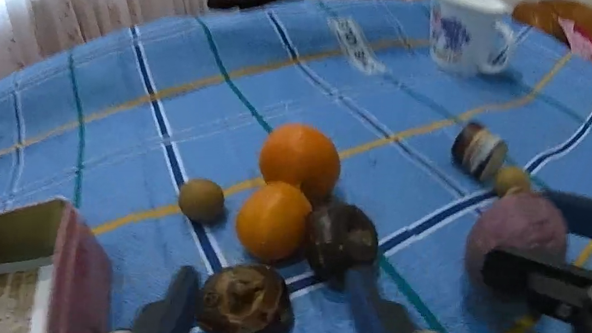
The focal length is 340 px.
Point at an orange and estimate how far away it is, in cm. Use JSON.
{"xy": [271, 220], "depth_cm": 15.6}
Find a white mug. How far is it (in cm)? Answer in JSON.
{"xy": [472, 38], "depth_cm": 29.8}
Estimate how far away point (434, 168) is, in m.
0.211
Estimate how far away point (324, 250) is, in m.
0.146
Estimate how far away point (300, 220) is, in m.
0.158
